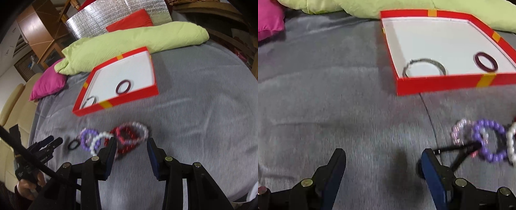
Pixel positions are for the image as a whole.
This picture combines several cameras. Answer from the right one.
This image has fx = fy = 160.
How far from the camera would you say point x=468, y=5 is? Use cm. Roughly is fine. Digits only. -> 35
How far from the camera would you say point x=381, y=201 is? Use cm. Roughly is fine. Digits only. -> 13
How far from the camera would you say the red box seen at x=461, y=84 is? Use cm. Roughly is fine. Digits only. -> 21
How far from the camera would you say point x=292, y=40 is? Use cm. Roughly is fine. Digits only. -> 37
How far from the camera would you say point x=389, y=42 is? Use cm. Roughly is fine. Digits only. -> 30
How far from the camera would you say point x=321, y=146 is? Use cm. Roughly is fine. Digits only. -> 16
